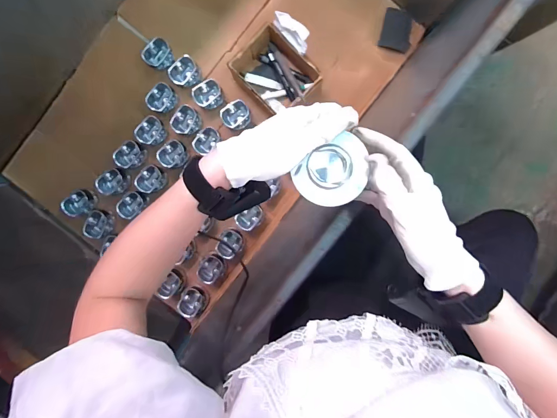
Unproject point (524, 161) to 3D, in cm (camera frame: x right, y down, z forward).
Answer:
(82.4, -16.4, 106.3)

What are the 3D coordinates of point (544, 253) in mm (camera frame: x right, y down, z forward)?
(888, 145, 1082)

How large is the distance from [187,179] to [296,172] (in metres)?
0.108

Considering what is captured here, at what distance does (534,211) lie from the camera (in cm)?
108.1

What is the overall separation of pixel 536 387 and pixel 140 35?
1.010m

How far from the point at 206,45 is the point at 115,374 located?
854 mm

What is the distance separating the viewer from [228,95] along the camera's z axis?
2.754 feet

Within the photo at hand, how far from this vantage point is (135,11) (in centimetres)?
79.2

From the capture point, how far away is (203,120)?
2.709 ft

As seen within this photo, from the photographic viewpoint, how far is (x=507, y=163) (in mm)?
1067

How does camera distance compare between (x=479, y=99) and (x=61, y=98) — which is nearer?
(x=61, y=98)

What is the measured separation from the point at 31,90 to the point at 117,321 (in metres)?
0.777

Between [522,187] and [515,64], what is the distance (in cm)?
40.1

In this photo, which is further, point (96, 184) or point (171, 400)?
point (96, 184)

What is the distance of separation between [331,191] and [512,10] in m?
0.330

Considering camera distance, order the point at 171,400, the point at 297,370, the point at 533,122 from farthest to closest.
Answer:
1. the point at 533,122
2. the point at 297,370
3. the point at 171,400

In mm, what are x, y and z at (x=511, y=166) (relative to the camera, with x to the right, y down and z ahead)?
(785, -148, 1066)

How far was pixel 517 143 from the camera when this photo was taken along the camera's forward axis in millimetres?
1054

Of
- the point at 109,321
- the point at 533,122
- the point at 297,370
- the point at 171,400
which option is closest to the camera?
the point at 171,400

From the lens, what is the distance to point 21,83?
72.5cm

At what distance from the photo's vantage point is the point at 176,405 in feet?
0.725

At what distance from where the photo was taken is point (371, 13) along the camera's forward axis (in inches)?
31.25

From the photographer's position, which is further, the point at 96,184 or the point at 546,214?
the point at 546,214
